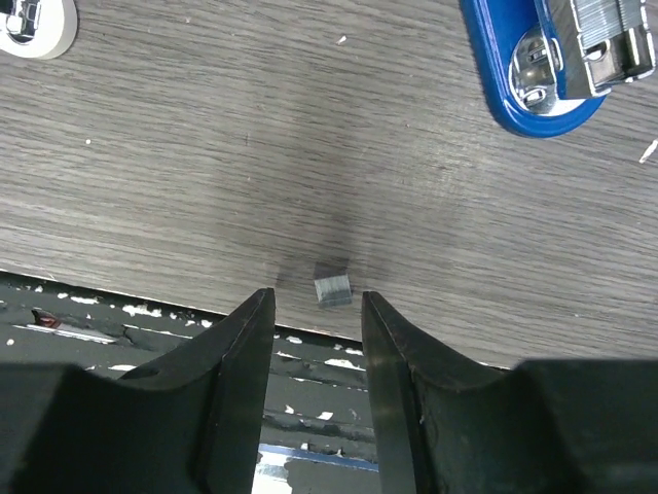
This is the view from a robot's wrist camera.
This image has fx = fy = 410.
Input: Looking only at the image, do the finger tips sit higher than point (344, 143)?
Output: No.
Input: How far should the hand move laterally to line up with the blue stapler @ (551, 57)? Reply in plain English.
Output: Centering the tool tip on the blue stapler @ (551, 57) calls for a sideways translation of 6.3 cm right.
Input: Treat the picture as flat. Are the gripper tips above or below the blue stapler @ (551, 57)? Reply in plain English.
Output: In the picture, the gripper tips are below the blue stapler @ (551, 57).
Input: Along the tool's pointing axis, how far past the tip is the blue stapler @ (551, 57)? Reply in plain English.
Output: The fingertips would draw level with the blue stapler @ (551, 57) after a forward move of 2.7 cm.
